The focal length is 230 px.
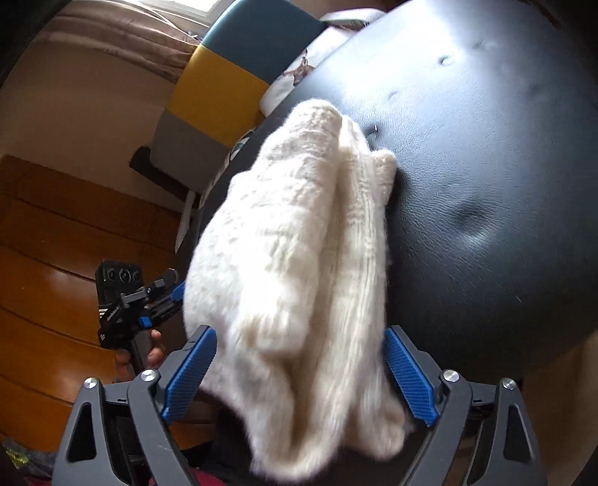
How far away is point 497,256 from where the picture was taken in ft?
0.296

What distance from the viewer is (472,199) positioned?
108 mm

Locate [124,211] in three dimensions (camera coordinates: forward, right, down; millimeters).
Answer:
(1391, -1345, -405)

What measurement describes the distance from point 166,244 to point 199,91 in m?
1.127

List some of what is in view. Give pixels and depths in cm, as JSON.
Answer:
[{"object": "table", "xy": [486, 187], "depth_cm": 10.0}]

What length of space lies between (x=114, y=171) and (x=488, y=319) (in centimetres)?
207.5

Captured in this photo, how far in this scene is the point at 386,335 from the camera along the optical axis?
0.110 m

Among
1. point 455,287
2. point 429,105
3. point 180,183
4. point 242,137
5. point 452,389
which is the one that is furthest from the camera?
point 180,183

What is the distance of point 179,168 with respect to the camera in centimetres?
120.2

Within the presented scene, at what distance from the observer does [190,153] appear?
1.103 m

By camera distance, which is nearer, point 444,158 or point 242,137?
point 444,158

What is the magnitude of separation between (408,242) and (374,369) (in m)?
0.083

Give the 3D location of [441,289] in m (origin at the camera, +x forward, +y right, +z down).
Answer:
(0.114, 0.082, 0.015)

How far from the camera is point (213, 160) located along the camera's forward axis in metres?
1.126

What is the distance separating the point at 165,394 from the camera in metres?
0.064

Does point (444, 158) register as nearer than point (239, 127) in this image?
Yes

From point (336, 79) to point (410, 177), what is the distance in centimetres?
26.6

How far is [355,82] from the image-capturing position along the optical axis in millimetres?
236
